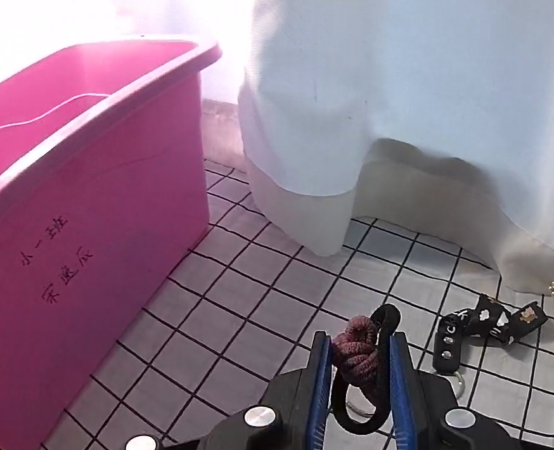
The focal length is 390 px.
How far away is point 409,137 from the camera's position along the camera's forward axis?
13.43 inches

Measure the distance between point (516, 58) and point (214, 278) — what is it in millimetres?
316

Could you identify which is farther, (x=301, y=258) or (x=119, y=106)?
(x=301, y=258)

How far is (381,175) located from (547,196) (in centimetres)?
16.6

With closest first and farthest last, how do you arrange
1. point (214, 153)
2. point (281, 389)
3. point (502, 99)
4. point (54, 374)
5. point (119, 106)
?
1. point (281, 389)
2. point (119, 106)
3. point (54, 374)
4. point (502, 99)
5. point (214, 153)

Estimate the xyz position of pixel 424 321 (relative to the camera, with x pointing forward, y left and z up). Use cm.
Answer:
(30.1, -12.1, -8.1)

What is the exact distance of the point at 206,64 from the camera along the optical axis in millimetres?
271

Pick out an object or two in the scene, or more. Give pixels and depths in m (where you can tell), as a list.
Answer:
- checked cloth (244,290): 0.342 m
- pink plastic bin (10,232)

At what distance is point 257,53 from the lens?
0.866 feet

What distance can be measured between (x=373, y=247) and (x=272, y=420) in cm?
30.8

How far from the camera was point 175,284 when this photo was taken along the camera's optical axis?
35.3 cm

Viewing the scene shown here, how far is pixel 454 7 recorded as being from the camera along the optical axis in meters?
0.250

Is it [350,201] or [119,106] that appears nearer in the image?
[119,106]

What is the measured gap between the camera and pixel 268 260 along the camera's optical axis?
0.366 meters

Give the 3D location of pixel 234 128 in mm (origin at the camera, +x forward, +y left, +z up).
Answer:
(450, 53, 112)

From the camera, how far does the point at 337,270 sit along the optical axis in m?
0.351

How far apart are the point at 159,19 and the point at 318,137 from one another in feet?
0.784

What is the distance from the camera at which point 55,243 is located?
21.4 centimetres
